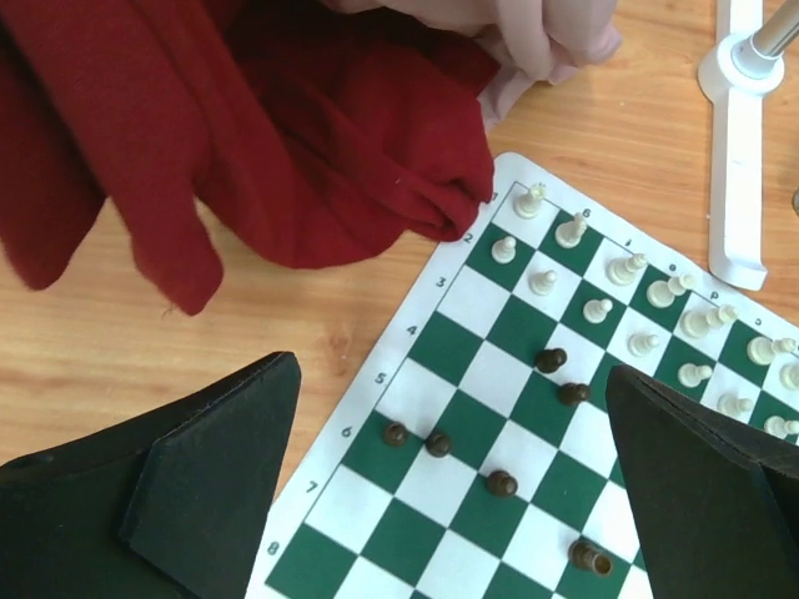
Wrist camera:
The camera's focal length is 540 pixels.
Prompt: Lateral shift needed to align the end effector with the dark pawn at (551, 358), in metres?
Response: About 0.059 metres right.

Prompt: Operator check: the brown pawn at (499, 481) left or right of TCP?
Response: That's right.

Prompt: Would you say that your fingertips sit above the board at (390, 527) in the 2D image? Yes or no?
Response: Yes.

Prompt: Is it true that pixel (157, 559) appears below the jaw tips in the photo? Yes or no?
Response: Yes.

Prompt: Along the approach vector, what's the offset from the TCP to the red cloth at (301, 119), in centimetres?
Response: Roughly 22.1 centimetres.

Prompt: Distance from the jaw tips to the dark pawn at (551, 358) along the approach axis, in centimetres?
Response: The dark pawn at (551, 358) is 10.8 centimetres ahead.

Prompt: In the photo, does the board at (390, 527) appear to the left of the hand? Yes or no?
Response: Yes.

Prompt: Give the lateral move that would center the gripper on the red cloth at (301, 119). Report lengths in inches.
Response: 3.9 inches left, more or less.

